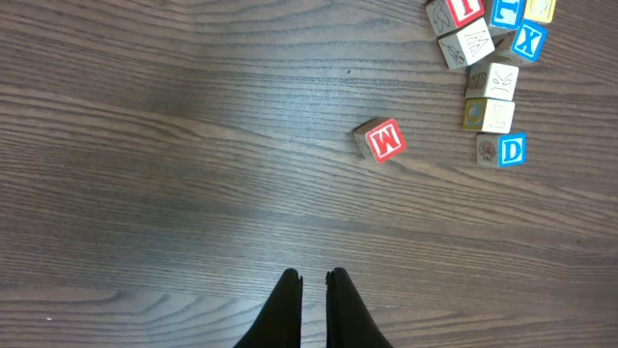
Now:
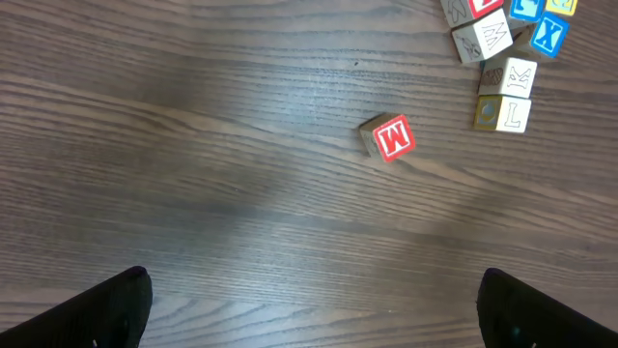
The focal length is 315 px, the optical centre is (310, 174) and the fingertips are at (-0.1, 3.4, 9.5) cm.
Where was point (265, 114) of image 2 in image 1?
[264, 121]
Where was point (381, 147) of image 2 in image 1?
[373, 149]
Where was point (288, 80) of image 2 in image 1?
[285, 89]
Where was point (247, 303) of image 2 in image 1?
[251, 299]
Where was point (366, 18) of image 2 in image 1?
[357, 30]
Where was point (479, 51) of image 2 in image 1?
[463, 58]
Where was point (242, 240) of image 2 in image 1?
[245, 239]
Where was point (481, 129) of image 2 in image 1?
[469, 130]
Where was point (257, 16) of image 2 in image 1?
[255, 31]
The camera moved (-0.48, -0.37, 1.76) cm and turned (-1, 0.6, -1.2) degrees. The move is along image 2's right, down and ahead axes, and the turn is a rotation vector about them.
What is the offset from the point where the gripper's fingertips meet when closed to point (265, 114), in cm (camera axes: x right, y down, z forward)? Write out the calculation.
Same point in image 1: (264, 121)
Lens distortion: small
With the camera's turn undone = (264, 121) rotated by (1, -0.6, 1.2) degrees = (262, 114)
Parallax in x = 262 - 265 = -3 px, too small to triangulate
Depth ≈ 25.8 cm
Right of the camera = (x - centre x) × depth / focal length = (265 - 310) × 25.8 / 315 = -3.7 cm
Down from the camera = (y - centre y) × depth / focal length = (114 - 174) × 25.8 / 315 = -4.9 cm
From the fingertips = (right, down, depth) - fingertips = (-3.7, -4.9, 25.8) - (-0.1, 3.4, 9.5) = (-3.6, -8.3, 16.3) cm
Is that point where the fingertips would close? no
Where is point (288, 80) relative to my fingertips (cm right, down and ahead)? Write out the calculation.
Same point in image 1: (285, 89)
Lens distortion: small
With the camera's turn undone = (285, 89) rotated by (1, -0.6, 1.2) degrees = (283, 82)
Parallax in x = 283 - 288 = -5 px, too small to triangulate
Depth ≈ 25.6 cm
Right of the camera = (x - centre x) × depth / focal length = (288 - 310) × 25.6 / 315 = -1.8 cm
Down from the camera = (y - centre y) × depth / focal length = (80 - 174) × 25.6 / 315 = -7.6 cm
From the fingertips = (right, down, depth) - fingertips = (-1.8, -7.6, 25.6) - (-0.1, 3.4, 9.5) = (-1.7, -11.0, 16.1) cm
Is that point where the fingertips would close? no
